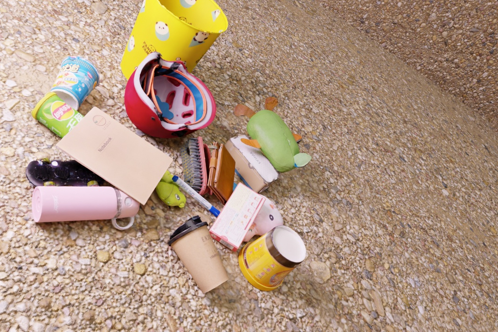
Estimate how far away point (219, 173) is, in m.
1.031
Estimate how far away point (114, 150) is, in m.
0.879
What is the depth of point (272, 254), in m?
0.896
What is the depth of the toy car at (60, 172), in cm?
84.9
